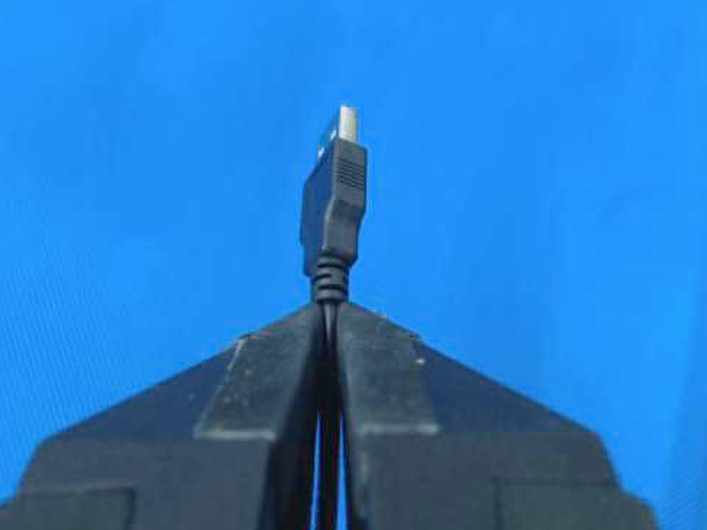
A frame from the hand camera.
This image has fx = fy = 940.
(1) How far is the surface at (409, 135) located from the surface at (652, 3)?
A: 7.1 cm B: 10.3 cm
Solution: B
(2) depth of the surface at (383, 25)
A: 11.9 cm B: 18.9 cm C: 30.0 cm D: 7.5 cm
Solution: C
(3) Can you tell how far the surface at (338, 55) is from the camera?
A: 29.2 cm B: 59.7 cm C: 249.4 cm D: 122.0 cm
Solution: A
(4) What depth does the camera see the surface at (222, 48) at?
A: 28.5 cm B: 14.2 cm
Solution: A
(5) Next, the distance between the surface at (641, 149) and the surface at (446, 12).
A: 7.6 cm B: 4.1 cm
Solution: A
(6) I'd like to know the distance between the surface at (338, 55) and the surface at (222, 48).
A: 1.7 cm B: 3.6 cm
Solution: B
